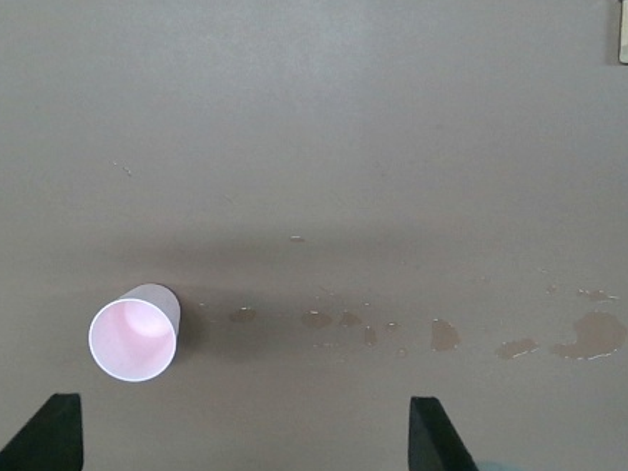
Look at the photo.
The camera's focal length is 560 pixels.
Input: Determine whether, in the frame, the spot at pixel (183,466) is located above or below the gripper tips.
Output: below
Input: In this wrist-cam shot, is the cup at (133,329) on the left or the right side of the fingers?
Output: left
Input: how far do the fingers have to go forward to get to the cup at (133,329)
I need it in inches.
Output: 15.4
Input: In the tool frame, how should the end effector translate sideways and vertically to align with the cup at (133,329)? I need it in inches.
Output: left: 5.6 and down: 4.1
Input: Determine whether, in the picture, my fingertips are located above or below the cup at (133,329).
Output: below
